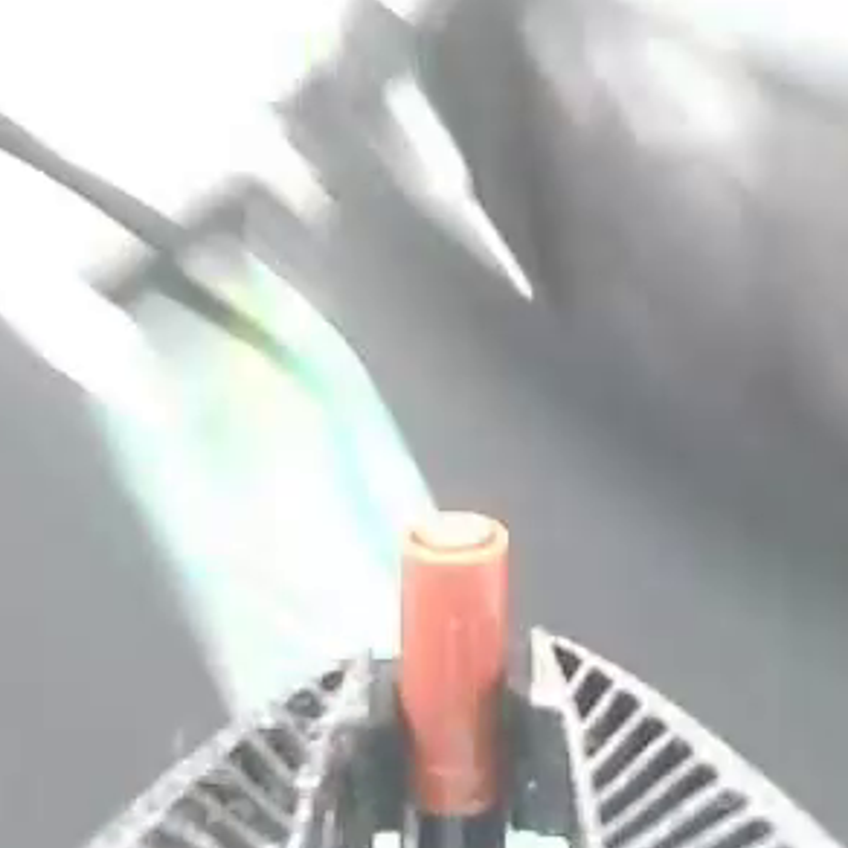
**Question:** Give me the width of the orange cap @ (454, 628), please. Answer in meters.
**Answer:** 0.010 m.

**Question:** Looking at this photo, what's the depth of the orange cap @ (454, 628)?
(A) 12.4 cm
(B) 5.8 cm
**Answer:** A

